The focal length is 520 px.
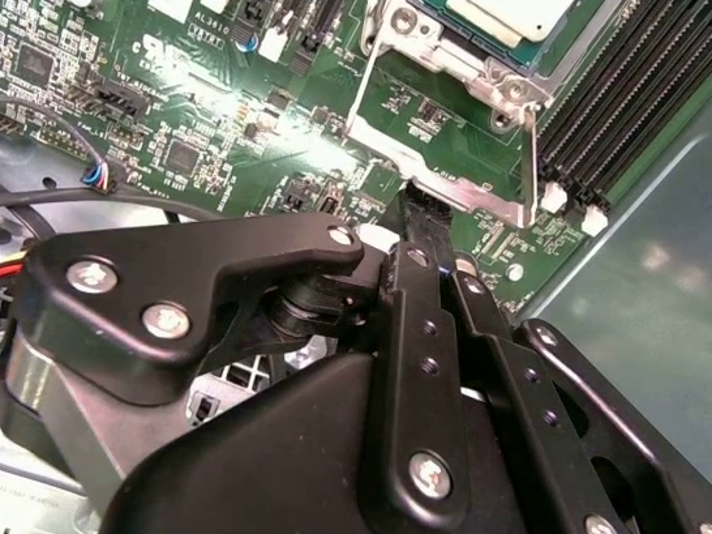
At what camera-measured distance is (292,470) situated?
64mm

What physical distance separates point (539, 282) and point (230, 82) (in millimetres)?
156

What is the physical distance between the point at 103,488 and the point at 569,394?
88 mm

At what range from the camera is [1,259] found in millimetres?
234

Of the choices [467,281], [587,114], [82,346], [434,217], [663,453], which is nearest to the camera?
[82,346]

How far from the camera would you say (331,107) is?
0.630ft

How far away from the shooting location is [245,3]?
16.1cm

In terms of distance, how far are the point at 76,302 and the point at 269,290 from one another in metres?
0.05

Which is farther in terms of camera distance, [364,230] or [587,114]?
[587,114]

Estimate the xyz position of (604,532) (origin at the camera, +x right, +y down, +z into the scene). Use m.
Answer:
(0.033, 0.035, 0.067)

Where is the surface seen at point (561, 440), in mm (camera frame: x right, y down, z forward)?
(33, 27, 81)

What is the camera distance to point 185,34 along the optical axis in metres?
0.18

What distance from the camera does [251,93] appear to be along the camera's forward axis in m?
0.19

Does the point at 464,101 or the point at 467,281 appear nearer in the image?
the point at 467,281

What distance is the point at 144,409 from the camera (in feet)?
0.23

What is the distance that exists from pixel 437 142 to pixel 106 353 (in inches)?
6.19

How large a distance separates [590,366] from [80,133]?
0.18m

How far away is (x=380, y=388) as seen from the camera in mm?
79

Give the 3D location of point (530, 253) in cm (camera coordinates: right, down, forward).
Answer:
(7.7, -0.6, 22.4)

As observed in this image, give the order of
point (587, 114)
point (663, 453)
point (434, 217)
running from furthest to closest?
point (587, 114) > point (434, 217) > point (663, 453)

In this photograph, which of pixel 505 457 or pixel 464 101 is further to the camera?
pixel 464 101

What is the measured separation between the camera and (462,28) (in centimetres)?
17.0
